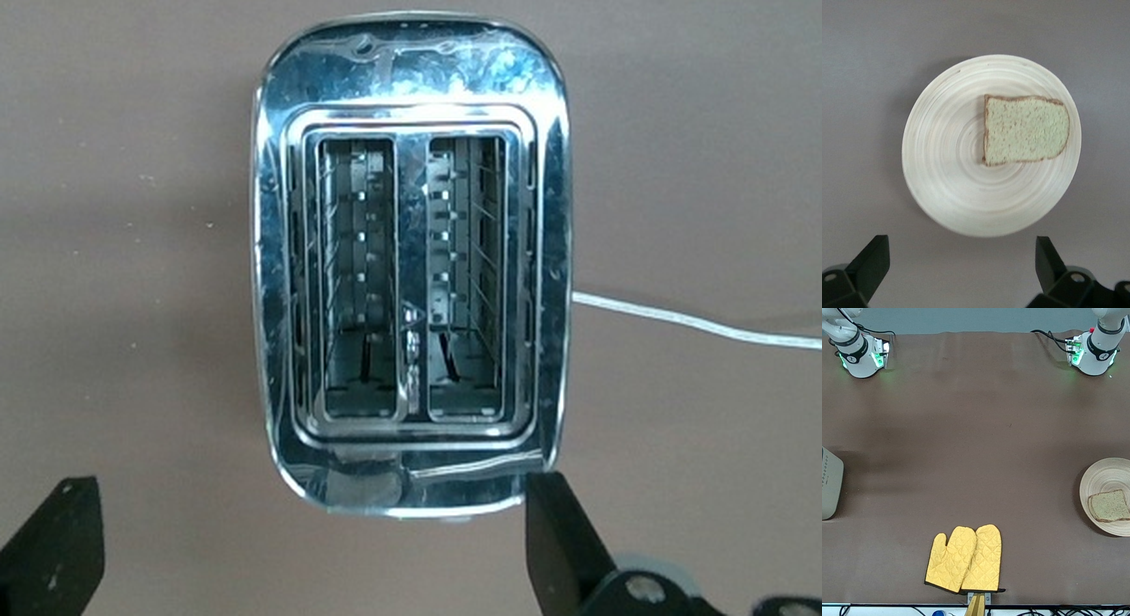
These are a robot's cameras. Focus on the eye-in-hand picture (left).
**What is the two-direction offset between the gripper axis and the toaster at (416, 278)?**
right 3.8 centimetres, then up 1.3 centimetres

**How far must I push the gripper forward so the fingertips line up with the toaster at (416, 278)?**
18.1 centimetres

